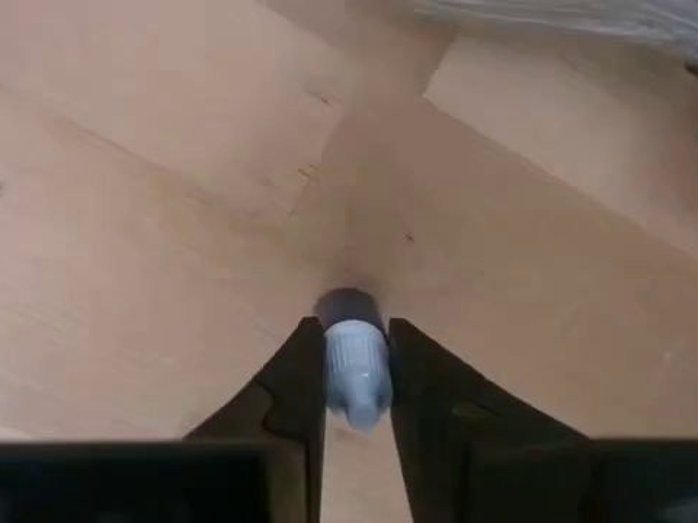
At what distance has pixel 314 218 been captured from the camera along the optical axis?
124 millimetres

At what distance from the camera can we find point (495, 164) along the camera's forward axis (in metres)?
0.123

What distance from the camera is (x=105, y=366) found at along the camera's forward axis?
13.1cm

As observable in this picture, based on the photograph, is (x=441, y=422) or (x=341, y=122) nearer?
(x=441, y=422)

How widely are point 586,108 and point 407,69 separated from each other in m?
0.046

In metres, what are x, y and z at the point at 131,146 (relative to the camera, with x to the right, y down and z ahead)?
(-0.055, -0.029, 0.116)

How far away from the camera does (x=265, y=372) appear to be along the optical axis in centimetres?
7.4

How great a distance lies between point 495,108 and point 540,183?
2.3 cm

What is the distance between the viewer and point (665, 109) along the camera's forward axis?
12.2 centimetres

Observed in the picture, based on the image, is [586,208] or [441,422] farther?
[586,208]

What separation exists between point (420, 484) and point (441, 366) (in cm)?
2.1

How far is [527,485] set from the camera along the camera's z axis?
1.81 inches

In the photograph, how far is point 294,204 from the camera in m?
0.122

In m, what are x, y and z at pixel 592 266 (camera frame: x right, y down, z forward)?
(0.066, 0.001, 0.132)

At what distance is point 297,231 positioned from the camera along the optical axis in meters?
0.124

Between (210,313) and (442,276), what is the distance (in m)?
0.065

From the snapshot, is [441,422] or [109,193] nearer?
[441,422]

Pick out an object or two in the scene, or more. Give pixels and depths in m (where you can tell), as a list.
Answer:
- cable [612,22]
- pale cap [351,368]: 0.095 m
